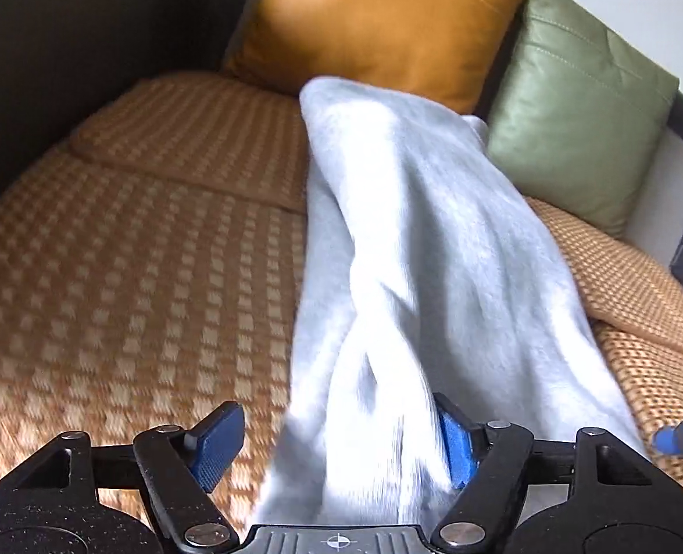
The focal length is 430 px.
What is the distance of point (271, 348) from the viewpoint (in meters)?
0.200

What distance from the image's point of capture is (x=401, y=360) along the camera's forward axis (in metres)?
0.148

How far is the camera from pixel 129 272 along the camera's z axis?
200 millimetres

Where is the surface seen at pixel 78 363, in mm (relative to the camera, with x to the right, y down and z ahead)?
(-109, 35, 154)

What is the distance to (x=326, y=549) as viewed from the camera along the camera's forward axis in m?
0.054

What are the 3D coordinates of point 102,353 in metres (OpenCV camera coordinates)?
(-0.101, 0.031, 0.162)

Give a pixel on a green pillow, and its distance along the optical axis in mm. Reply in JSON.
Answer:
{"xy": [579, 103], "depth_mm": 643}

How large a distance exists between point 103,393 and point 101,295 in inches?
2.10

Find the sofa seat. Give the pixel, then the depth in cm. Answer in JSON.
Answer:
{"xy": [96, 283], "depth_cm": 18.7}

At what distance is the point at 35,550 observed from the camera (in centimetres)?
4.3

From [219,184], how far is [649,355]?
0.482 m

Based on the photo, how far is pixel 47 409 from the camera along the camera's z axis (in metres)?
0.135

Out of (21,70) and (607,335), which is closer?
(21,70)

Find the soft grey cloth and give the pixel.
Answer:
(410, 259)

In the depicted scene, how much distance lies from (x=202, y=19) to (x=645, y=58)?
84.2 centimetres

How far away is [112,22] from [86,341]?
414mm

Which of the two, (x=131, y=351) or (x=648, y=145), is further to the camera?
(x=648, y=145)

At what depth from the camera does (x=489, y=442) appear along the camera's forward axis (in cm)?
9.7

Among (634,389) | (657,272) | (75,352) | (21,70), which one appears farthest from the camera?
(657,272)

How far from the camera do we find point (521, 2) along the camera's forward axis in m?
0.598
